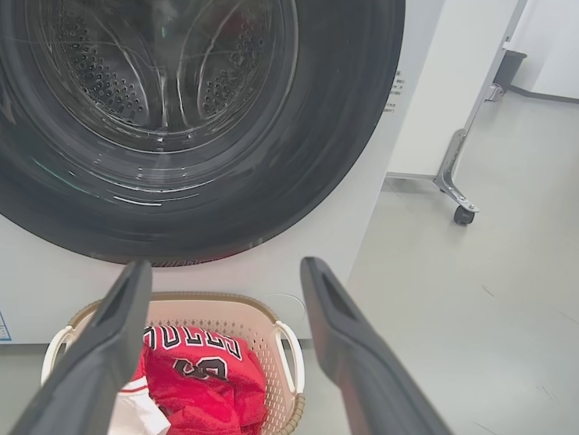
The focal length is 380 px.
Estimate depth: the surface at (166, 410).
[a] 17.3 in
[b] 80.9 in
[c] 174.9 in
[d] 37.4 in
[a]

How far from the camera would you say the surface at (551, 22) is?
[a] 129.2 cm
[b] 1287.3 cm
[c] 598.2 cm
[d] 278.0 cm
[d]

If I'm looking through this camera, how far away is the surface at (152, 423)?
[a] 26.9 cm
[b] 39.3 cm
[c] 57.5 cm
[b]

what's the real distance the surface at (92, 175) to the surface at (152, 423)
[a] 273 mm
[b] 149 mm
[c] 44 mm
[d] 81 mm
[a]

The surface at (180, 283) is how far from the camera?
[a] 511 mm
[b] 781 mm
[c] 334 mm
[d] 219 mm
[a]

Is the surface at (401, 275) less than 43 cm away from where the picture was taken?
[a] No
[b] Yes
[a]

